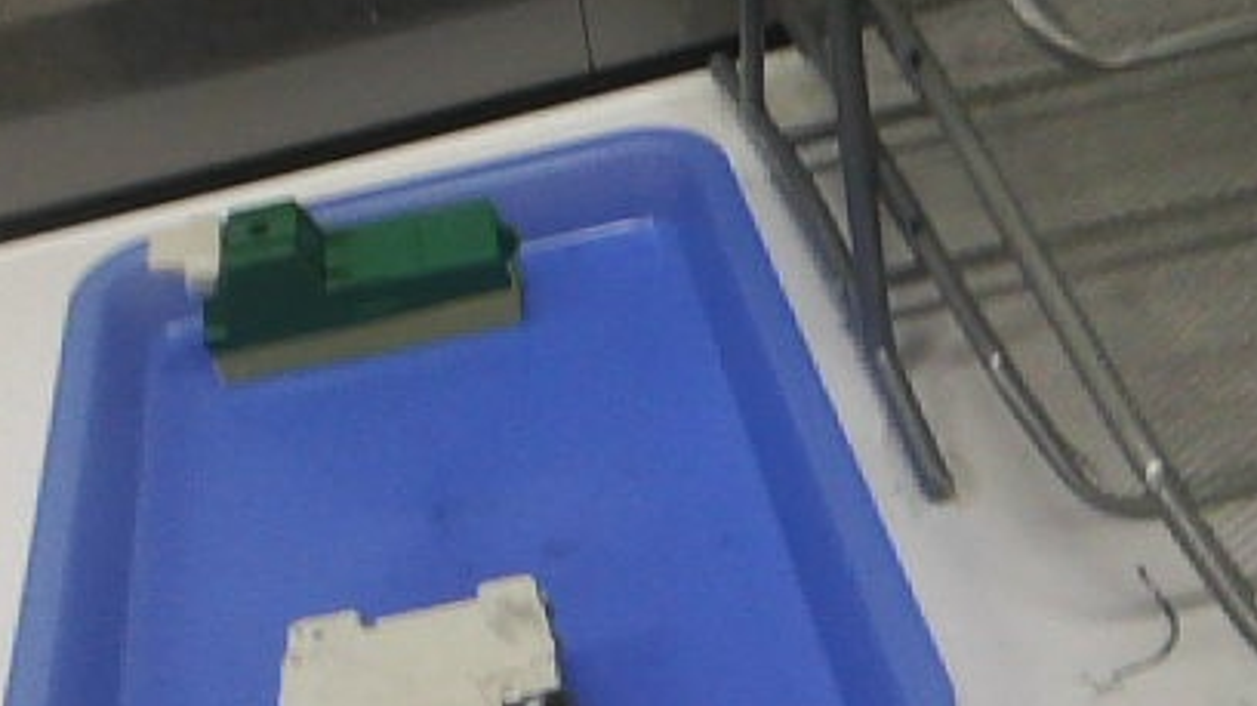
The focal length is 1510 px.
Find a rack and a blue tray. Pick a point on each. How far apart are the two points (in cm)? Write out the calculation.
Rack: pixel (1224, 272), depth ≈ 51.6 cm
Blue tray: pixel (636, 445), depth ≈ 51.5 cm
Gap across the image ≈ 20.8 cm
Depth gap = 51.6 − 51.5 = 0.1 cm
Total distance = √(gap across the image² + depth gap²) = √(20.8² + 0.1²) = 20.8 cm
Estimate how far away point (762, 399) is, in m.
0.498
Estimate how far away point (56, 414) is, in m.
0.539
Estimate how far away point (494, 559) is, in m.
0.488
